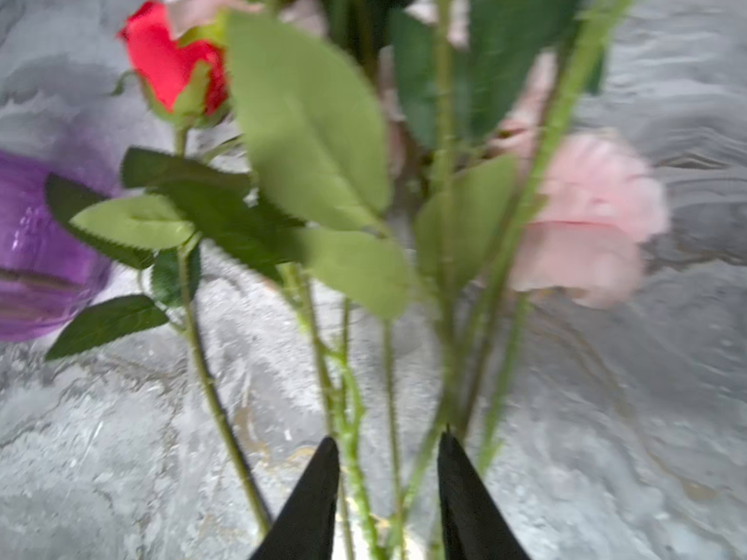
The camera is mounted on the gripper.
Would cropping away the left half of the photo leave the purple vase @ (23,275) in it?
A) yes B) no
B)
If the purple vase @ (23,275) is towed to the right on screen, is it being pulled toward the green stem @ (219,414)?
A) yes B) no
A)
If this photo were printed as a transparency, would the green stem @ (219,414) appear on the right or left when viewed face-up?
A) right B) left
B)
Were the photo printed and hung upside down on a wall, which of the green stem @ (219,414) or the purple vase @ (23,275) would be seen nearer the ceiling?
A) the purple vase B) the green stem
B)
